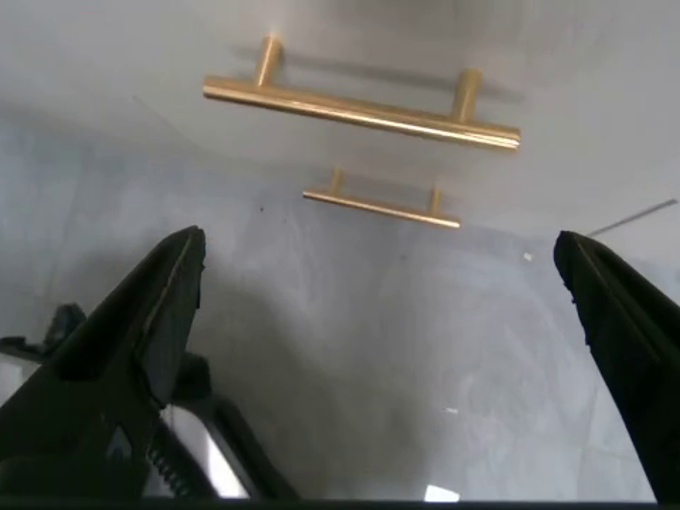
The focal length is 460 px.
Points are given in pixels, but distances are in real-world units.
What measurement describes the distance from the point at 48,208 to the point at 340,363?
0.512 metres

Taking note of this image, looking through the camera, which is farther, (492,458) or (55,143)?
(55,143)

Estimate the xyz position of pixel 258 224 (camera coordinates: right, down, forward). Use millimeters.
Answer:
(-115, -44, 658)

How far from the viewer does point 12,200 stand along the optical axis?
733mm

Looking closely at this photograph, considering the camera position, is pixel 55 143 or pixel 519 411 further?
pixel 55 143

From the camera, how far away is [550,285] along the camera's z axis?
57.9 centimetres

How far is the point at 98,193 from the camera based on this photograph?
27.93 inches

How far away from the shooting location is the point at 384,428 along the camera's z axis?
598mm

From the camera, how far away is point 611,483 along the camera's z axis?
542mm

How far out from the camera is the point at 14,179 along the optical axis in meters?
0.736

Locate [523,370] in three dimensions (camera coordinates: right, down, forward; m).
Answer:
(0.230, 0.145, 0.574)

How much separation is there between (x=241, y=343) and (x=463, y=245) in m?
0.329

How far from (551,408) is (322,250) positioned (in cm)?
35.4

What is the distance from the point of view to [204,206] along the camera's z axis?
0.677 m

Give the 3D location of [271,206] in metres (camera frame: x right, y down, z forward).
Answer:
(-0.097, -0.070, 0.656)

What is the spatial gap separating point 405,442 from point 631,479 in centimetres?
26.9

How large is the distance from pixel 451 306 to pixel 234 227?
0.321m

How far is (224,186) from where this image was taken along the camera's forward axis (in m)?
0.677

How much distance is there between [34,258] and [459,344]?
0.645m

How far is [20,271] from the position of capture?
717mm

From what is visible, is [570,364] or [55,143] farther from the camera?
[55,143]
